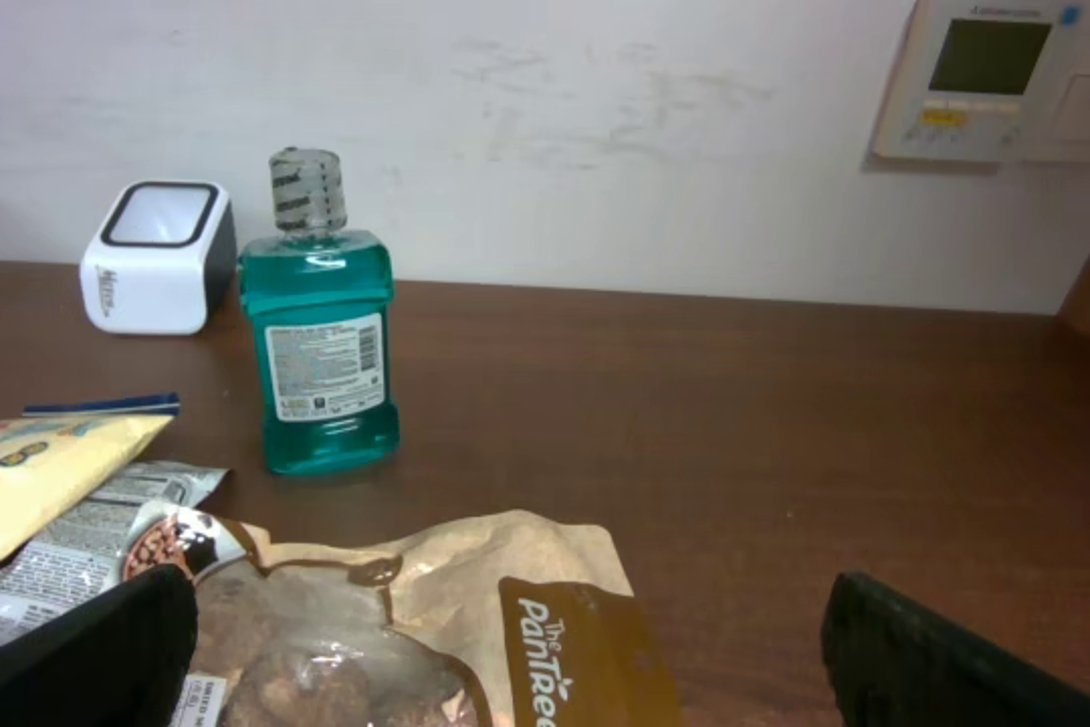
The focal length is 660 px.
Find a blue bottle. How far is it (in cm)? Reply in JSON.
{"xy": [317, 285], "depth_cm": 31.9}
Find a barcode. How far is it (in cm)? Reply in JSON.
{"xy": [366, 332], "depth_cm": 34.3}
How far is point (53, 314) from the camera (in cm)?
52.9
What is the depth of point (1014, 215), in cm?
61.2
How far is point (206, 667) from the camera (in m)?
0.232
